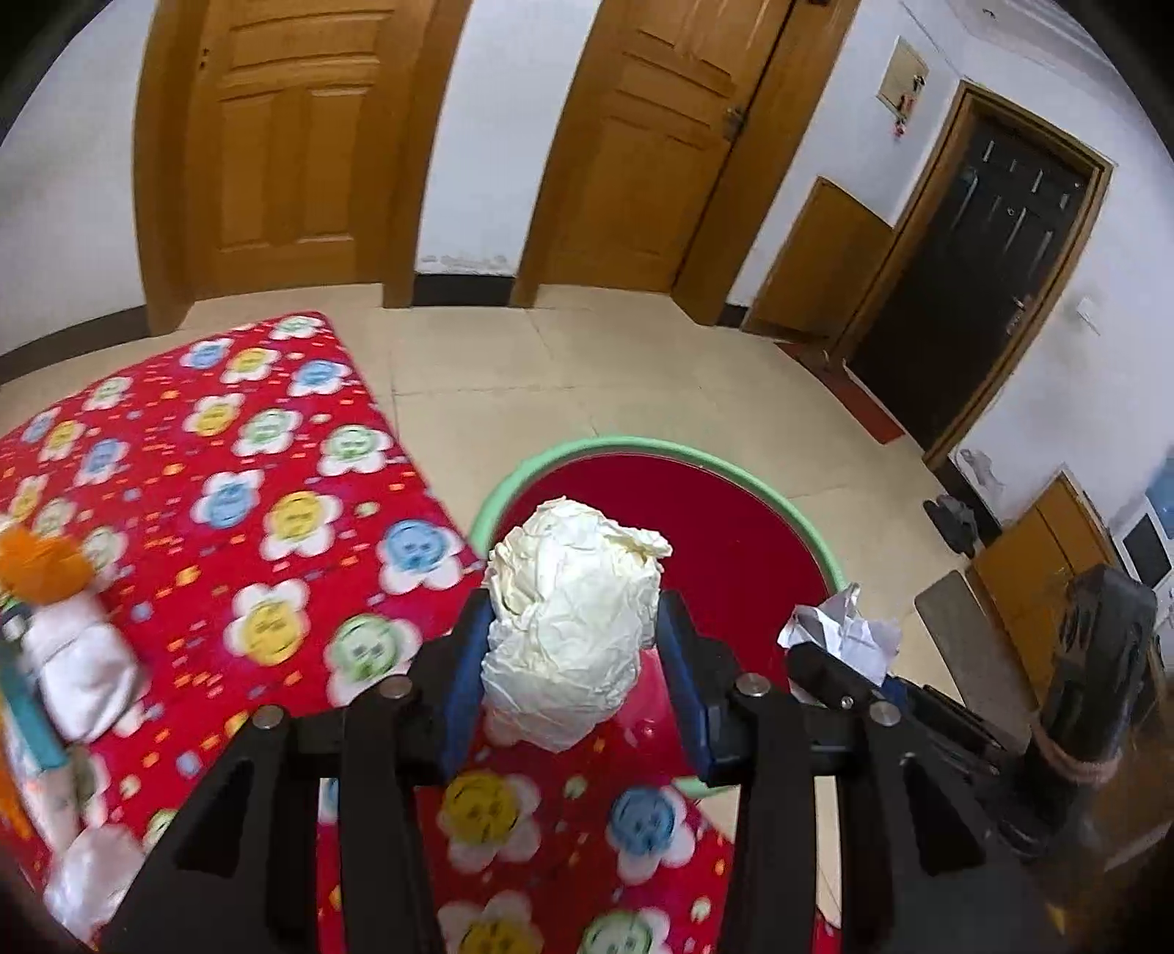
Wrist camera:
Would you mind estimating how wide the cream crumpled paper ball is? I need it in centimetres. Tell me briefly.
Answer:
Around 3.9 cm, I'd say.
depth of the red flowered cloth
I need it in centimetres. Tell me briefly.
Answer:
18.5 cm, roughly.
